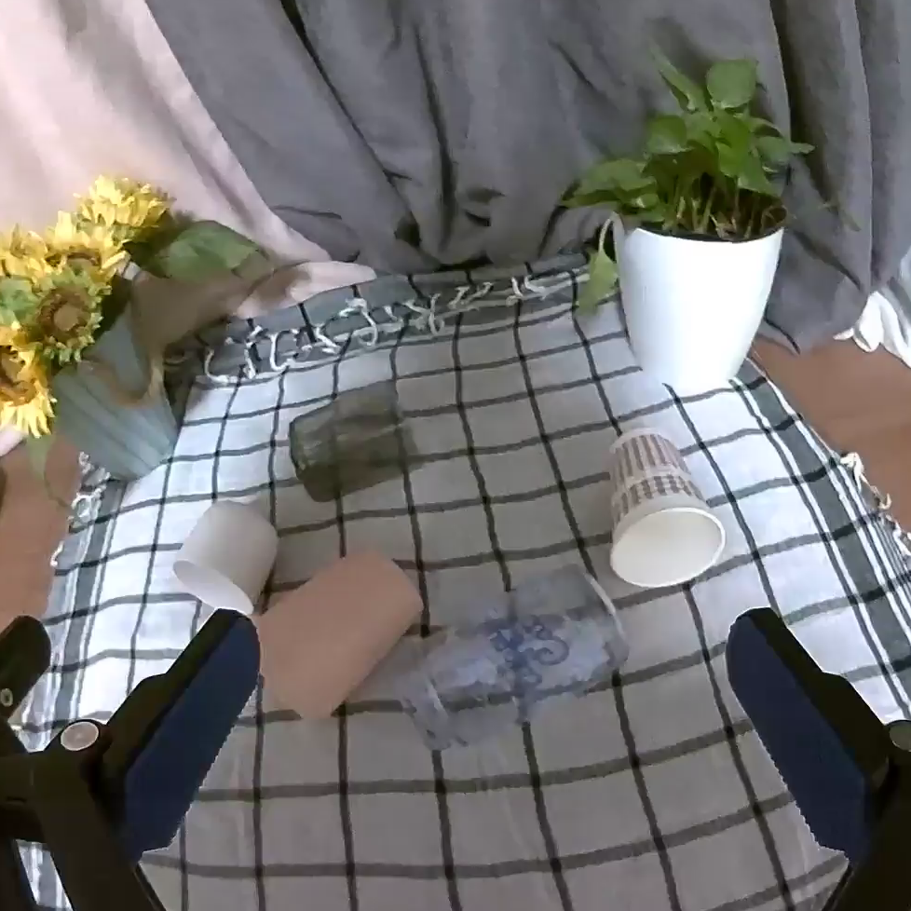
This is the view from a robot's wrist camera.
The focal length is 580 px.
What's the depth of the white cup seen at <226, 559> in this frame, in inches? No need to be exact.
14 inches
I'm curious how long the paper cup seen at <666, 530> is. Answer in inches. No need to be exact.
4 inches
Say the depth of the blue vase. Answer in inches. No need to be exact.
17 inches
